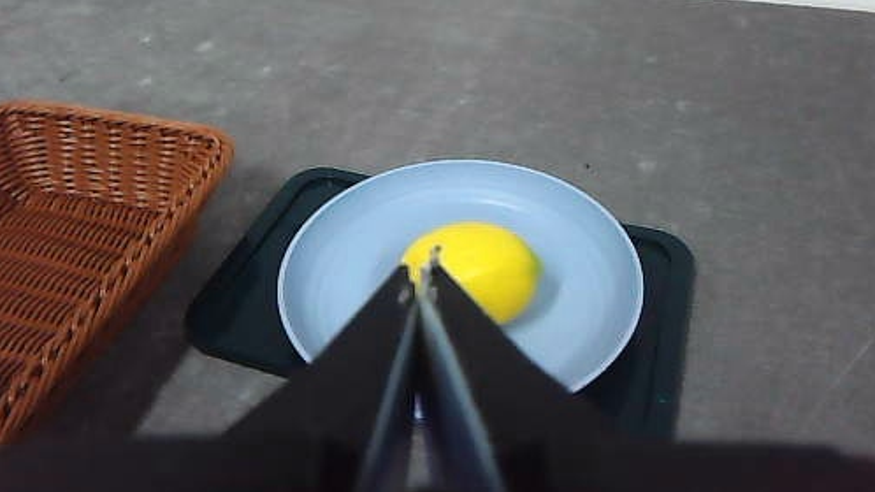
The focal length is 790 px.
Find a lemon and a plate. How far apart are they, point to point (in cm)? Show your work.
Lemon: at (484, 257), depth ≈ 40.6 cm
Plate: at (577, 324), depth ≈ 42.9 cm
Gap in the image plane ≈ 6.5 cm
Depth gap = 42.9 - 40.6 = 2.3 cm
Distance = √(gap in the image plane² + depth gap²) = √(6.5² + 2.3²) = 6.9 cm
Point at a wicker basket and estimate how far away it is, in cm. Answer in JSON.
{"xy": [20, 239], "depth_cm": 50.0}
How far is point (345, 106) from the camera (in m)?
0.632
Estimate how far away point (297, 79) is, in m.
0.666
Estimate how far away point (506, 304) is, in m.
0.408
